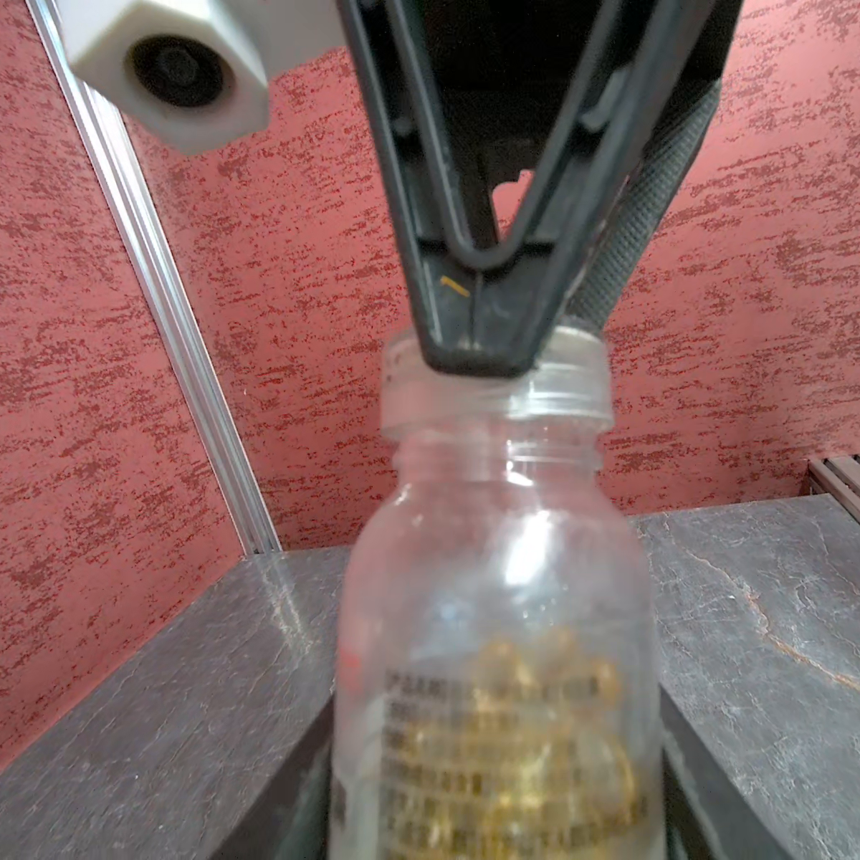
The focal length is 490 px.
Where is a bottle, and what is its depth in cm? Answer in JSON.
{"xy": [498, 732], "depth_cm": 5.7}
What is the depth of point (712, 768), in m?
0.070
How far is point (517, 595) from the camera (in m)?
0.061
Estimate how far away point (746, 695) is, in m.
0.303
